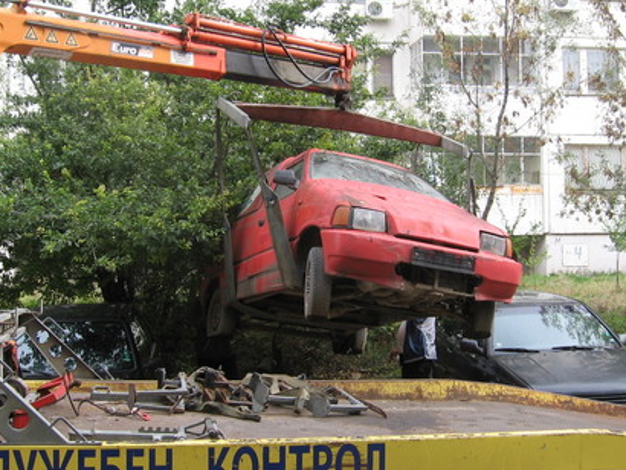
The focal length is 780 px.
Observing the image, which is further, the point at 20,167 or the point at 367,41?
the point at 367,41

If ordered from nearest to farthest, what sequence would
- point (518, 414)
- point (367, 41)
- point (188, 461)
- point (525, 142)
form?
point (188, 461), point (518, 414), point (367, 41), point (525, 142)

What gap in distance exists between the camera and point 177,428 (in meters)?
4.20

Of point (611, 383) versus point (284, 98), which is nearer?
point (611, 383)

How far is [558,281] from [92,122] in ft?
47.7

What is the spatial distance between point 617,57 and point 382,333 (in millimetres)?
6917

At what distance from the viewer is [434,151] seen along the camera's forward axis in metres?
12.3

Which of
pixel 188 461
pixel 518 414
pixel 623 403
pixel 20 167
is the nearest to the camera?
pixel 188 461

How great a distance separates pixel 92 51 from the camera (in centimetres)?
579

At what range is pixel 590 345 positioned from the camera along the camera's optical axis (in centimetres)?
843

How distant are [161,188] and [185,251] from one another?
2.49 feet

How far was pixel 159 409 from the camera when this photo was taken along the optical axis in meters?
4.71

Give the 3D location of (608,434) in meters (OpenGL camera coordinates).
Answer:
(1.55, -1.05, -4.08)

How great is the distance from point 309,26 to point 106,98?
473 cm

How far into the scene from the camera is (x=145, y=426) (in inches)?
170

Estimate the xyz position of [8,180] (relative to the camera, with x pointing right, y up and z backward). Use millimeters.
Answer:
(-3632, 645, -9350)

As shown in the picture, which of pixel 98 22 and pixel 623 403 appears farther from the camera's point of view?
pixel 623 403

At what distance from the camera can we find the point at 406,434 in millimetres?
4235

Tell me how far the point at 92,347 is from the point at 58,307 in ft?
3.34

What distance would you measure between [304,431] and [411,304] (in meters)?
2.22

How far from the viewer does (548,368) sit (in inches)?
305

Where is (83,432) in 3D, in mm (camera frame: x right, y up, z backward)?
(-1128, -971, -3833)

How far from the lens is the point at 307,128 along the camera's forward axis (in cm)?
958
